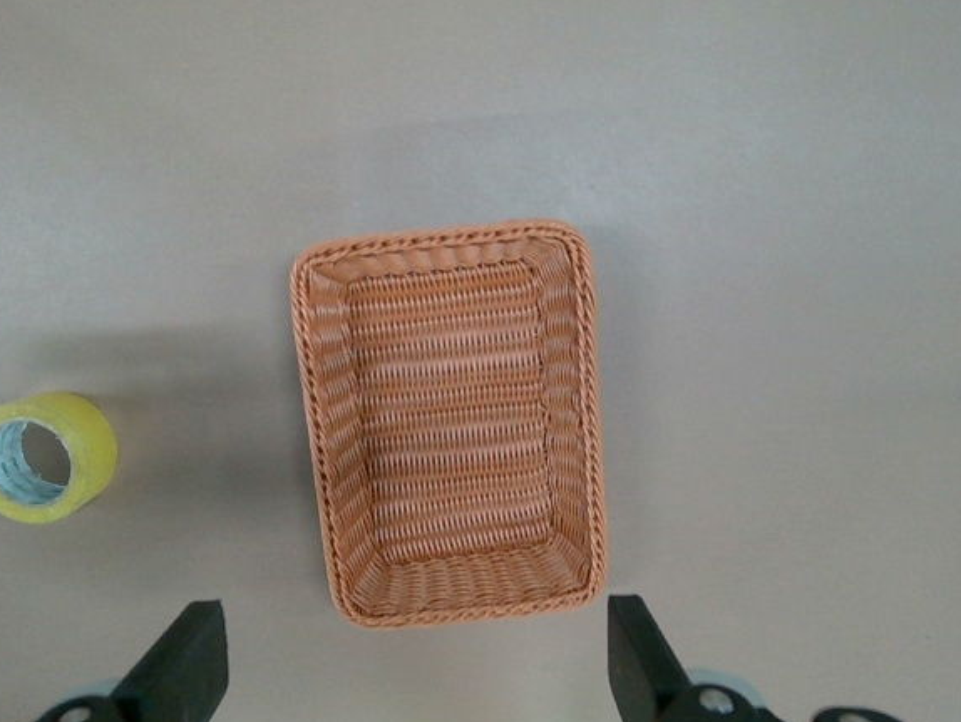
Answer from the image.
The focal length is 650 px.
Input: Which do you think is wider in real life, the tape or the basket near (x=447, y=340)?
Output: the basket
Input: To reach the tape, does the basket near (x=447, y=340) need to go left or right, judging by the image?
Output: left
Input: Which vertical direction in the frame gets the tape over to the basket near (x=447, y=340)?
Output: up
